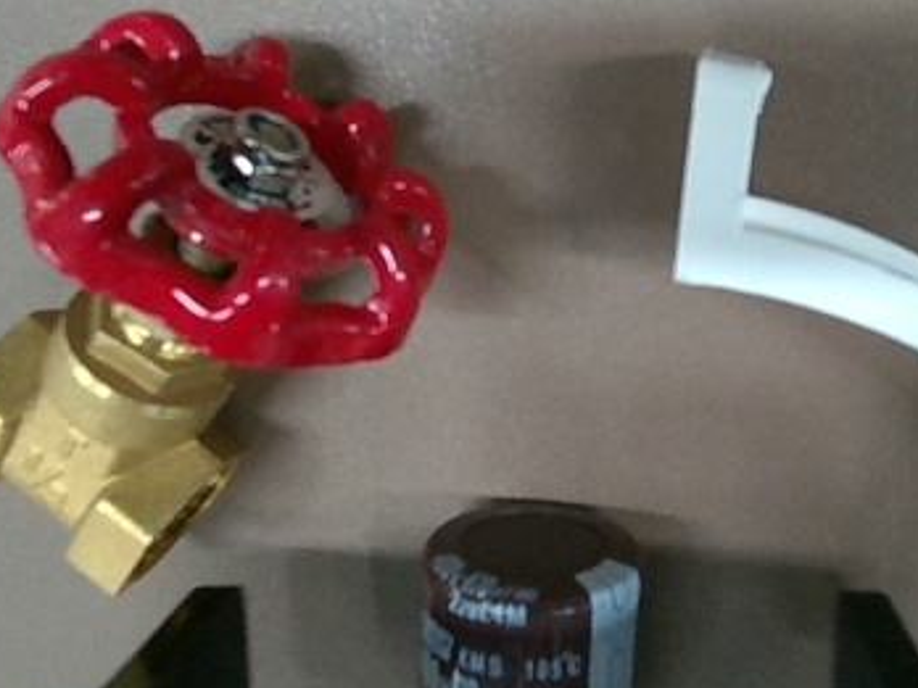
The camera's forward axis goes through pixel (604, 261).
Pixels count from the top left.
[request] In cm, what are the coordinates of the dark electrolytic capacitor in a camera-aligned frame (x right, y down, z forward) whose origin is the gripper's fingertip point?
[reply] (0.1, -1.0, -3.9)
[request] where's the red handwheel relative to the fingertips? xyz in cm, axes x right, y down, z forward
[reply] (-3.2, -7.0, -5.4)
